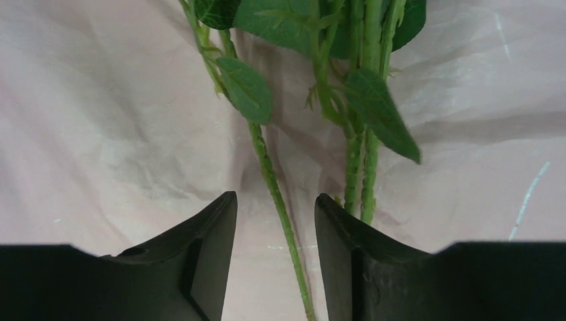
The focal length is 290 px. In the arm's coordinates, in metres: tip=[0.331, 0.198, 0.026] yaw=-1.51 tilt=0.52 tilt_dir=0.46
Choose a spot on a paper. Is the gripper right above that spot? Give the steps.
Paper: pixel (126, 150)
Where the gripper would land: (276, 193)
Error right in the picture: about -0.086 m
Error up in the picture: about 0.019 m
Picture right, in the arm's axes = (cos(yaw), sin(yaw)) = (cos(-1.51), sin(-1.51)) = (0.061, -0.998)
Picture up, in the arm's axes = (-sin(yaw), cos(yaw)) = (0.998, 0.061)
Move = error right * picture right + error up * picture up = -0.086 * (0.061, -0.998) + 0.019 * (0.998, 0.061) = (0.014, 0.087) m
New position = tip + move = (0.331, 0.198) + (0.014, 0.087) = (0.345, 0.285) m
Length of the move = sqrt(0.014^2 + 0.087^2) = 0.088 m
Lined up (within 0.02 m)? 0.088 >= 0.02, so no
